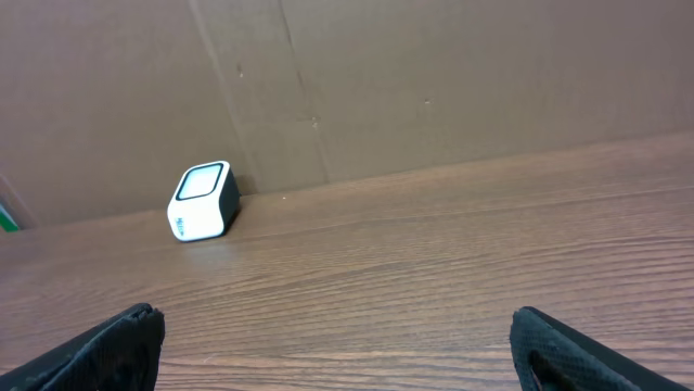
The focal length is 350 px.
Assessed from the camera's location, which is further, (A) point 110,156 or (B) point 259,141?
(A) point 110,156

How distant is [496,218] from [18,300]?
27.56 inches

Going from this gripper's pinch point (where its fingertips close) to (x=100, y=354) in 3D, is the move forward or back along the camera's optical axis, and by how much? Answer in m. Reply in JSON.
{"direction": "back", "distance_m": 0.027}

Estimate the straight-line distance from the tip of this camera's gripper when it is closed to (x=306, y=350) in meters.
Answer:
0.252

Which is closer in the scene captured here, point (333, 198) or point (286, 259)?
point (286, 259)

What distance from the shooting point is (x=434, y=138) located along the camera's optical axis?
1.939 ft

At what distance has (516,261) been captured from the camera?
35.9cm

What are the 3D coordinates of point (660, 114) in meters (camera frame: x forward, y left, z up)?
(0.522, -0.475, 0.119)

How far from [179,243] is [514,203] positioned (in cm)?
51.2

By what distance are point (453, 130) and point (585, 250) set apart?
0.287 meters

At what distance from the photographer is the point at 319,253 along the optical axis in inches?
17.92

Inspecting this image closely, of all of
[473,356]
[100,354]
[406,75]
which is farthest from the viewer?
[406,75]

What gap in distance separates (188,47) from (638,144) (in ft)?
2.386

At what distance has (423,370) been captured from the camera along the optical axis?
0.275 m

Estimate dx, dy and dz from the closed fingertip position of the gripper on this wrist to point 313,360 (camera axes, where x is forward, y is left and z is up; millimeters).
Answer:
(213, 26, -111)

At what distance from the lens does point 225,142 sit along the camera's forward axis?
2.168 ft

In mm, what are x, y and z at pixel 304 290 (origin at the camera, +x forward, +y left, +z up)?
(397, 45, -109)

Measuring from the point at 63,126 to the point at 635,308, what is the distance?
0.945m

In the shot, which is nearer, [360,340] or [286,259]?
[360,340]

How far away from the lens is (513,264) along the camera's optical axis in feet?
1.167

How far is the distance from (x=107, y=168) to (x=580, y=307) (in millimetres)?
843

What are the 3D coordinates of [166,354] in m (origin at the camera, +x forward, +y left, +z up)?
(0.356, 0.181, -0.164)

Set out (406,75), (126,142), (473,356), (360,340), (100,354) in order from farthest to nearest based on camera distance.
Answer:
(126,142)
(406,75)
(360,340)
(473,356)
(100,354)

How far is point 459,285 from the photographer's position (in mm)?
349

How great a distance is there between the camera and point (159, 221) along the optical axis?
0.685 m

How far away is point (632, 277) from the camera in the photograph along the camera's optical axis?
0.307m

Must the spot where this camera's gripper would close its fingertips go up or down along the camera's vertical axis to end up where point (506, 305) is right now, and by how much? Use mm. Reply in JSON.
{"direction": "down", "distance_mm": 65}
